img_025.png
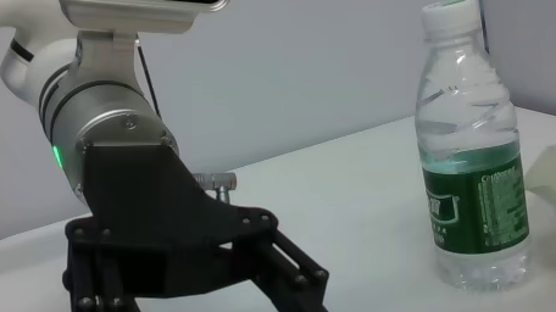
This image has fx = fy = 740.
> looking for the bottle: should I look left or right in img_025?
Right.
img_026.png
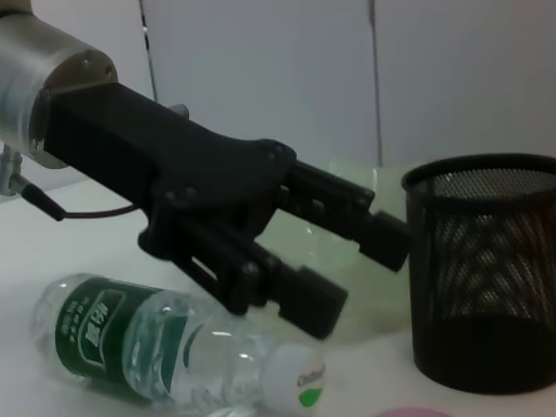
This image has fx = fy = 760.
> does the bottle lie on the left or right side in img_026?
Left.
